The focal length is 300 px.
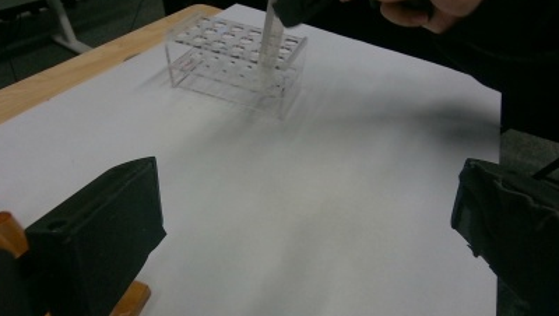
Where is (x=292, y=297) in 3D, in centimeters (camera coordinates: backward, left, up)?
(-22.9, -1.0, -10.5)

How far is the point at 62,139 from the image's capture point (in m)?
0.320

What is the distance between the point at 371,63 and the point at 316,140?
0.712 ft

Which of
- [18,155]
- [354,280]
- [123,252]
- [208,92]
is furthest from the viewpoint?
[208,92]

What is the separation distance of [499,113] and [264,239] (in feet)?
1.236

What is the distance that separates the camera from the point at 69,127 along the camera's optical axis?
0.332 meters

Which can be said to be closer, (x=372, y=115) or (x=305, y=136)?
(x=305, y=136)

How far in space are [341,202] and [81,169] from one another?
256 millimetres

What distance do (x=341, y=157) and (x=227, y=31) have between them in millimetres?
207

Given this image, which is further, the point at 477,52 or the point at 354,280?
the point at 477,52

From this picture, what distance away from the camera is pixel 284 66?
1.066 feet

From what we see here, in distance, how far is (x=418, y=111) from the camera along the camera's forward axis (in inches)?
16.10

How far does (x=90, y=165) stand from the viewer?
0.299m

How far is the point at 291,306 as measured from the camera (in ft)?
0.736

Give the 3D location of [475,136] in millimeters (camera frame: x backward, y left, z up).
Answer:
(-380, -247, 27)

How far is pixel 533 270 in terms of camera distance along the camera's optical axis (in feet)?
0.209

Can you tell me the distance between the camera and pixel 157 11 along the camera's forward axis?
199.4 centimetres

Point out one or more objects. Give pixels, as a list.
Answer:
- clear plastic rack (234, 65)
